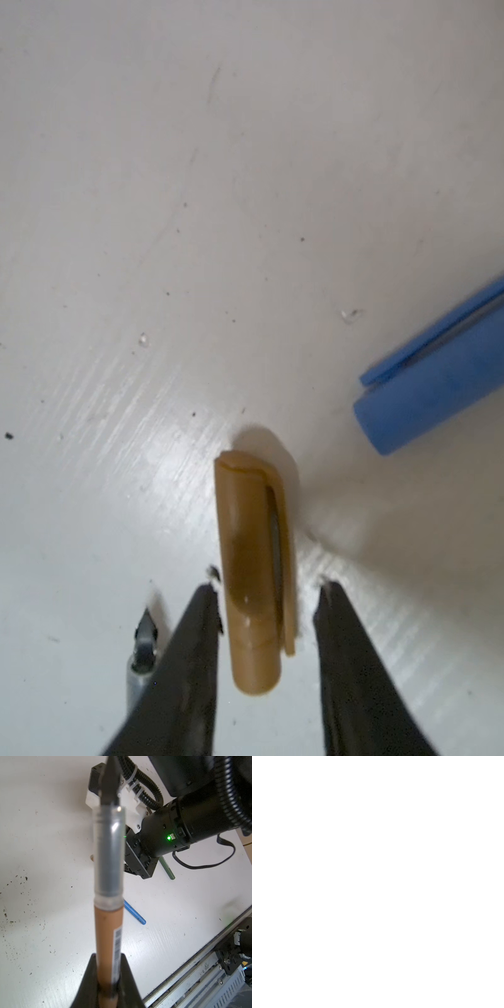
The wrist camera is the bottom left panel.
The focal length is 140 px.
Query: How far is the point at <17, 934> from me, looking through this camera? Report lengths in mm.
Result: The camera is 203mm from the point at <17, 934>.
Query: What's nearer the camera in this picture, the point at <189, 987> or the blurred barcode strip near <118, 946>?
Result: Looks like the blurred barcode strip near <118, 946>.
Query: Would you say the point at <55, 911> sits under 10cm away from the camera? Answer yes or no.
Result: No
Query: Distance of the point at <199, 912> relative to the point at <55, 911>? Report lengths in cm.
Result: Somewhere around 35.9cm.
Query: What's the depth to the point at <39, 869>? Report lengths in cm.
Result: 23.8cm from the camera.
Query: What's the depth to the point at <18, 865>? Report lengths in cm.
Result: I'd say 22.3cm.
